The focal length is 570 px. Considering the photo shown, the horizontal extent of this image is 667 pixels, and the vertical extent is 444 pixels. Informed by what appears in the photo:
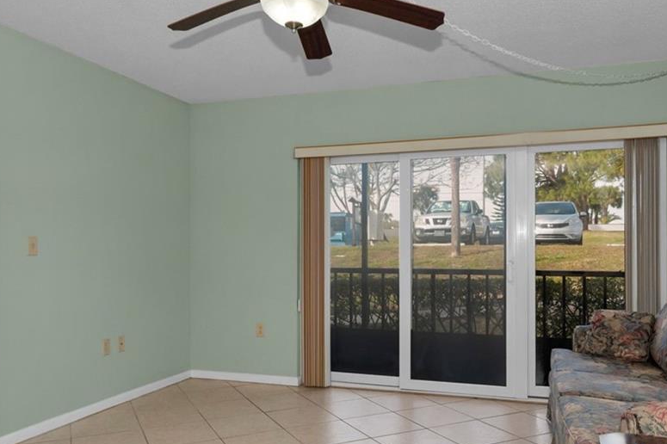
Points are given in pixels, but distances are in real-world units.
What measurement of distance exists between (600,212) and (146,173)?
3411 millimetres

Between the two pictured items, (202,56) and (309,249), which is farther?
(309,249)

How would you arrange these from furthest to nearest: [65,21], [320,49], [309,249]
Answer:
1. [309,249]
2. [65,21]
3. [320,49]

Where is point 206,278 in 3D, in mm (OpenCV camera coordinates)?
(-1128, 515, 4978)

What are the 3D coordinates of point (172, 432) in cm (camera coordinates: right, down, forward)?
(-100, 132, 342)

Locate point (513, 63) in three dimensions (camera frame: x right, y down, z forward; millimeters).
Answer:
(1236, -1074, 3996)

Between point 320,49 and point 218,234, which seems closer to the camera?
point 320,49

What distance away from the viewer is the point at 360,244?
15.4 feet

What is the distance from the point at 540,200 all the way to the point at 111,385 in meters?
3.41

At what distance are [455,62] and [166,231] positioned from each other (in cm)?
262

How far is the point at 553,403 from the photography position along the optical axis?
2.90 meters

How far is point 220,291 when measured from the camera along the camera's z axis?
493 cm

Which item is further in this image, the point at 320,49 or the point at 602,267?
the point at 602,267

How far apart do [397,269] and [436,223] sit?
49 cm

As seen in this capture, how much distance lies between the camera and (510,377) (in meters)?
4.18

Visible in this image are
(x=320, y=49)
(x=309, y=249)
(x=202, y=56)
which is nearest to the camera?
(x=320, y=49)

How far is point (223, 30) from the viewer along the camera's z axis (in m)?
3.39

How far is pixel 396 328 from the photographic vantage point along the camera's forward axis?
15.1 ft

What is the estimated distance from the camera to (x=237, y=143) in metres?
4.96

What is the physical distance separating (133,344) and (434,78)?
3.05 metres

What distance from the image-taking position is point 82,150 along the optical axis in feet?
12.6

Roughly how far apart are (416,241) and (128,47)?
248 cm

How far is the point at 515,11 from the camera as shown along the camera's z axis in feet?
10.3
